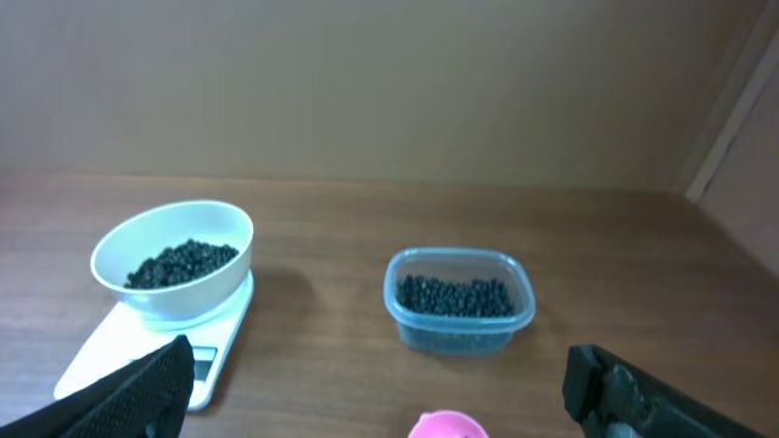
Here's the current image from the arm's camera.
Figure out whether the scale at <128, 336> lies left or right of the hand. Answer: left
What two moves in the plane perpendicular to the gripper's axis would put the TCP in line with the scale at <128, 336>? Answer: left 0.285 m / down 0.226 m
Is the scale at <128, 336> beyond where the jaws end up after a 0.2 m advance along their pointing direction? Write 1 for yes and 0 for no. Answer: 1
